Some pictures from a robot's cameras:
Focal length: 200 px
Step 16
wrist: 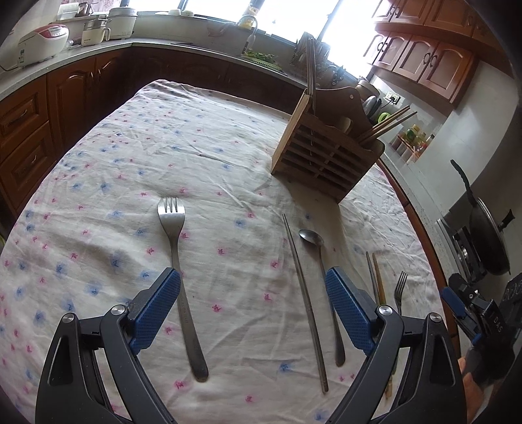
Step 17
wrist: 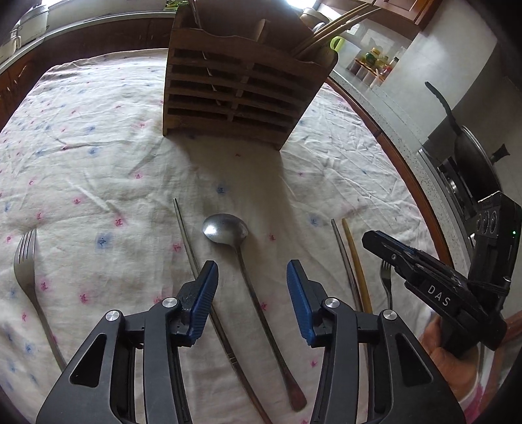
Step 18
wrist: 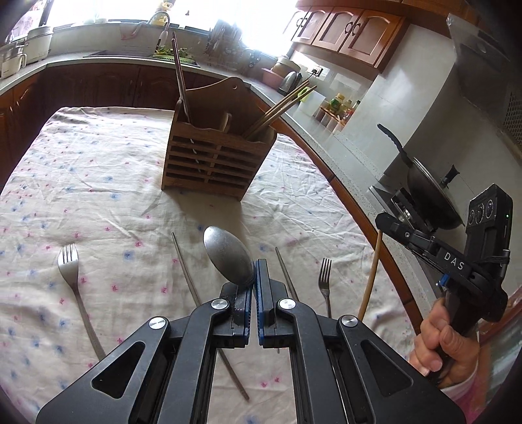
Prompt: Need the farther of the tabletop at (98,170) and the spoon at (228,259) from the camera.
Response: the tabletop

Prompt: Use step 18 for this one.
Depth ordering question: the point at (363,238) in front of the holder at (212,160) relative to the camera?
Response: no

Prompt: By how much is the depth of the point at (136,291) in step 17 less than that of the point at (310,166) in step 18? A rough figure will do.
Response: 49cm

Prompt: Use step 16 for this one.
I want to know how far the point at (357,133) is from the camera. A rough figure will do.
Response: 30cm

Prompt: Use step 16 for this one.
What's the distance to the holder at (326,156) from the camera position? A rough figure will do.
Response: 29cm

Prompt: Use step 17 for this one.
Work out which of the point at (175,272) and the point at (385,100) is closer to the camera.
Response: the point at (175,272)

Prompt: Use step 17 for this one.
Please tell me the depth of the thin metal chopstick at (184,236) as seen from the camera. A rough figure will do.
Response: 14cm

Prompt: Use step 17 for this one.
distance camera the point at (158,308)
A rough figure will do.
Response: 7cm

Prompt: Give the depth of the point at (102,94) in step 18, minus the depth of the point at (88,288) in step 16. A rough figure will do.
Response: 70cm

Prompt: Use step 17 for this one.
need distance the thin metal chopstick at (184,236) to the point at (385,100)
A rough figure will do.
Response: 96cm

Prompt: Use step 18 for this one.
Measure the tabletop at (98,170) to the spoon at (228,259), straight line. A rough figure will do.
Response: 31cm

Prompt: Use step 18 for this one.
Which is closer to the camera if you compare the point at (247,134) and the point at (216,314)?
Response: the point at (216,314)

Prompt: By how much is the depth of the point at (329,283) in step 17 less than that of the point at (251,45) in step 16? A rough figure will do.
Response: 99cm

